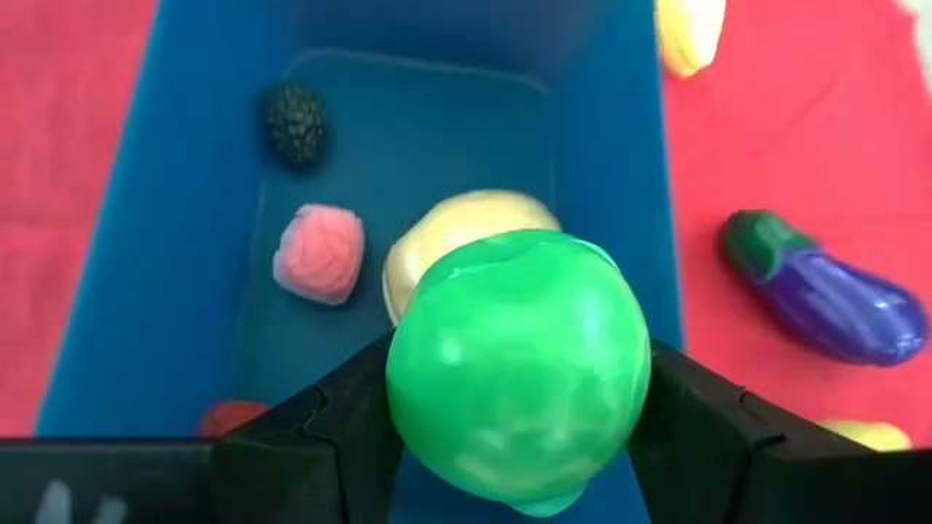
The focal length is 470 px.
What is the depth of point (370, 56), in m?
0.187
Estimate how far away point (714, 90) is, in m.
0.211
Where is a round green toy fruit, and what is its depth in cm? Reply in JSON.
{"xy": [519, 370], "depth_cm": 7.1}
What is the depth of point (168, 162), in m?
0.111
